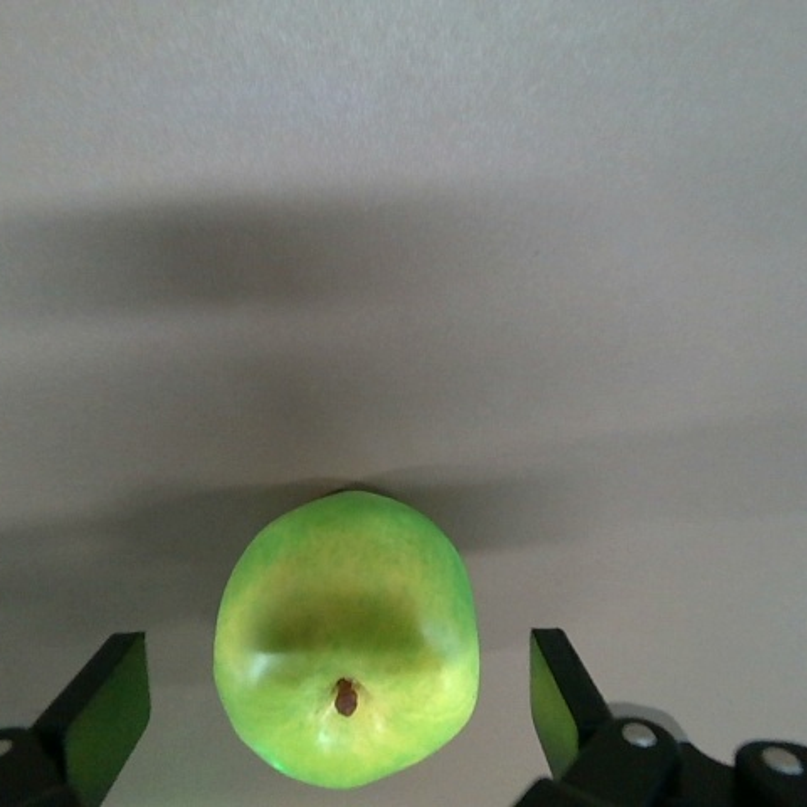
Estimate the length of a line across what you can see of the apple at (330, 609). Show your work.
Actual size ≈ 7.9 cm
Opposite edges: (284, 517), (408, 765)
Size in pixels = √((408 − 284)² + (765 − 517)²) = 277 px
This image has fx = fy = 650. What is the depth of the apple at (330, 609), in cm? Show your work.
Depth = focal length × actual size / size in pixels = 650 × 7.9 / 277 = 18.5 cm
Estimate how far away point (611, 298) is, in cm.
20.0
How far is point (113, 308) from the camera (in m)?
0.193
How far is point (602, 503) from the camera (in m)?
0.230
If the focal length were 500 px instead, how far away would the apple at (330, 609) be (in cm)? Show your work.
Depth = focal length × actual size / size in pixels = 500 × 7.9 / 277 = 14.3 cm
